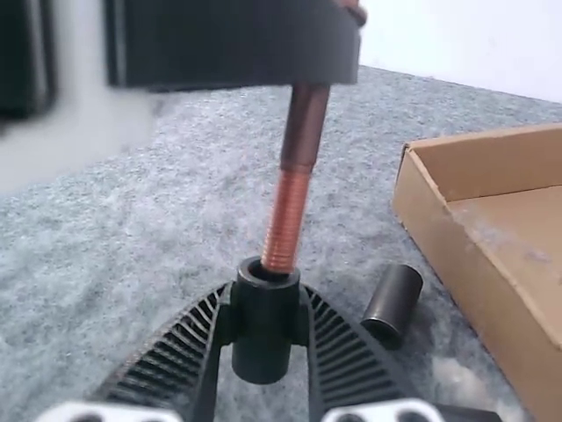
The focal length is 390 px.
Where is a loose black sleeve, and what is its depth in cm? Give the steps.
Pixel: (393, 304)
Edges: (373, 295), (413, 313)
Apparent size = sqrt((413 - 373)**2 + (313 - 295)**2) = 44 px
Actual size ~ 1.8 cm
Depth = focal length * actual size / apparent size = 390 * 1.8 / 44 = 16.0 cm
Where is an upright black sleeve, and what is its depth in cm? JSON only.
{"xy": [262, 326], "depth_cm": 11.1}
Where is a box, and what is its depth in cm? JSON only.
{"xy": [457, 229], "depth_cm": 16.5}
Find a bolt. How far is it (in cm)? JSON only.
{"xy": [291, 199], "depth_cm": 10.5}
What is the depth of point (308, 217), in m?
0.232
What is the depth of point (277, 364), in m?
0.117
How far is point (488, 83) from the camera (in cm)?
39.2
